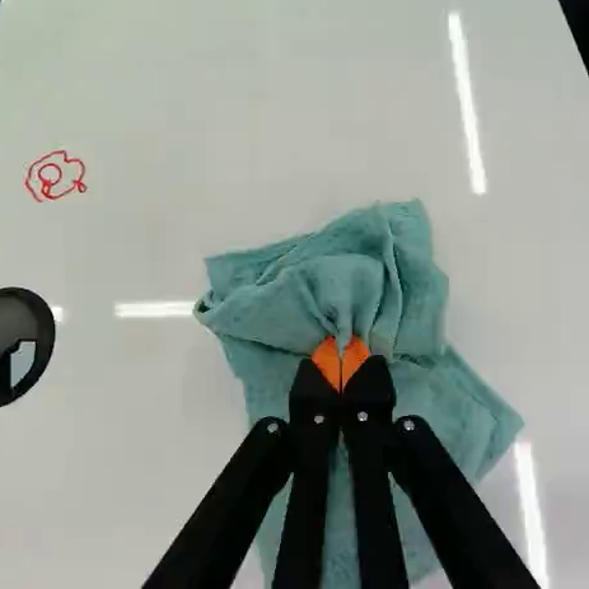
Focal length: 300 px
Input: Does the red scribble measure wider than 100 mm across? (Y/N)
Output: N
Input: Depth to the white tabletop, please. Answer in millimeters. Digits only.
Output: 196
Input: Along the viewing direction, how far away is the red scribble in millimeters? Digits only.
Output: 253
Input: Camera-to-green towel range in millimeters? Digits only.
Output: 161
